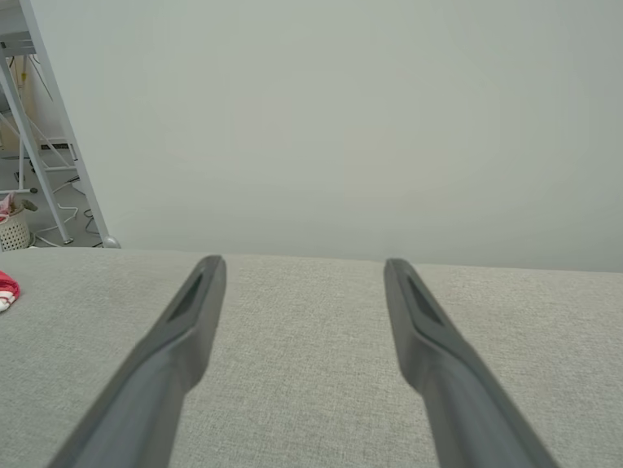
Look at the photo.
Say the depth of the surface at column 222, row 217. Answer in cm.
74.8 cm

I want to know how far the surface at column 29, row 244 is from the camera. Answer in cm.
147.5 cm

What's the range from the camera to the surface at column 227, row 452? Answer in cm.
24.6 cm

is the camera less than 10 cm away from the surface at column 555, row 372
no

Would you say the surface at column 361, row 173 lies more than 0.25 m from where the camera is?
yes

